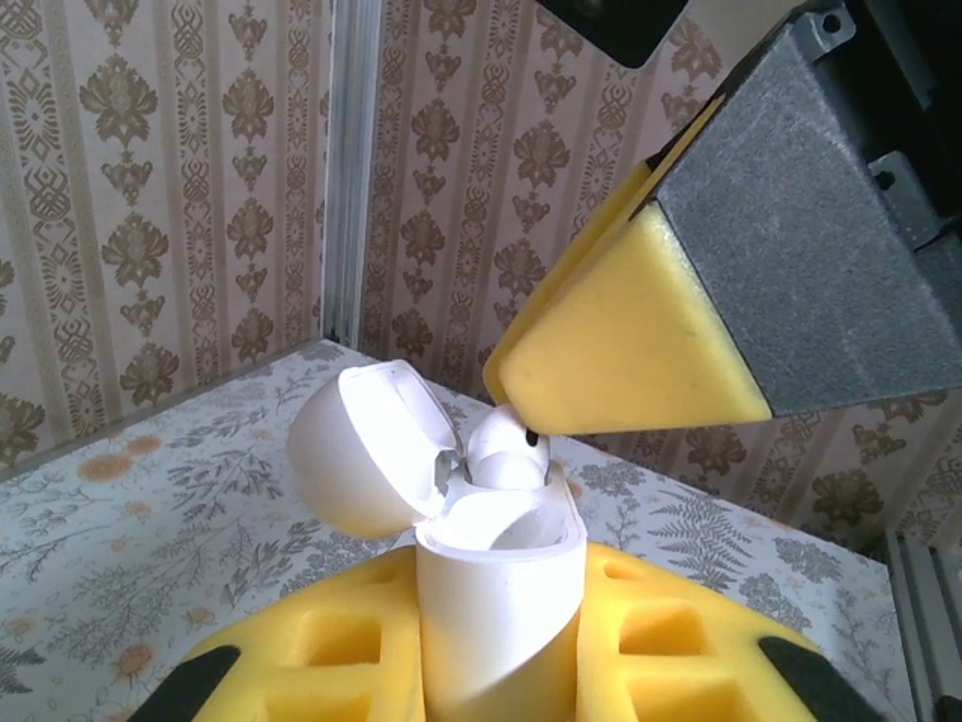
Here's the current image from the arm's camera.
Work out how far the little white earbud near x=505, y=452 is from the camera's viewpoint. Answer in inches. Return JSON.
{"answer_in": 3.6}

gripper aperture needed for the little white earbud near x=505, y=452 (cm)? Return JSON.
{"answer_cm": 1.4}

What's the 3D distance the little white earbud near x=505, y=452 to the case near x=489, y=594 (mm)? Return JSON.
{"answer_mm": 29}

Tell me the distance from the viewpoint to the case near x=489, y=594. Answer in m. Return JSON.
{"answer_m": 0.065}

